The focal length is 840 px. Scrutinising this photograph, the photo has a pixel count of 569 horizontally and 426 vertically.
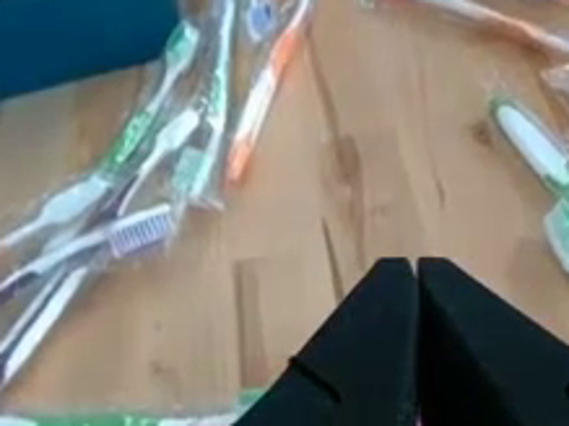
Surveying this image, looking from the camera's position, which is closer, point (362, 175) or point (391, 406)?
point (391, 406)

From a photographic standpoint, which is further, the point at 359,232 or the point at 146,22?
the point at 146,22

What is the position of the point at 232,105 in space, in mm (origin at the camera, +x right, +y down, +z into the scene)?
(-27, -58, 452)

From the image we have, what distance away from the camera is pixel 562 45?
419 mm

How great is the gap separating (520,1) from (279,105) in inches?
5.75

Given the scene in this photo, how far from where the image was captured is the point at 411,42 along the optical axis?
45.8cm

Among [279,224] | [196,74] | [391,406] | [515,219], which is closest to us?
[391,406]

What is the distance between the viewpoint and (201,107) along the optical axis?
0.449 m

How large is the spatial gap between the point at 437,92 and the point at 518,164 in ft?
0.218

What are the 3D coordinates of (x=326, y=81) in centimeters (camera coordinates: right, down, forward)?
(2.3, -7.1, 45.3)

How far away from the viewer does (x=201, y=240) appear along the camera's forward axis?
15.65 inches

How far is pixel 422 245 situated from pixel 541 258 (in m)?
0.051

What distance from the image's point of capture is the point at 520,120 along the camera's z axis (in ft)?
1.278

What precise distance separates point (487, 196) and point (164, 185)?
152mm

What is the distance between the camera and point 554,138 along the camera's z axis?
382mm

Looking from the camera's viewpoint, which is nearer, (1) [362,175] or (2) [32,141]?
(1) [362,175]

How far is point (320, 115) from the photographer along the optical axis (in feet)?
1.431

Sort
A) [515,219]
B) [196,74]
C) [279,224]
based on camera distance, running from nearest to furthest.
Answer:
[515,219] < [279,224] < [196,74]

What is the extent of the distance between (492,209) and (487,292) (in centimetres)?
28.5

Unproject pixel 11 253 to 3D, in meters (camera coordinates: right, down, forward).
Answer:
(-0.125, 0.018, 0.402)

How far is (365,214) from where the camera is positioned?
1.261 feet

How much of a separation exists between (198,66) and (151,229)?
13.0 cm

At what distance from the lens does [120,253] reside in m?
0.388
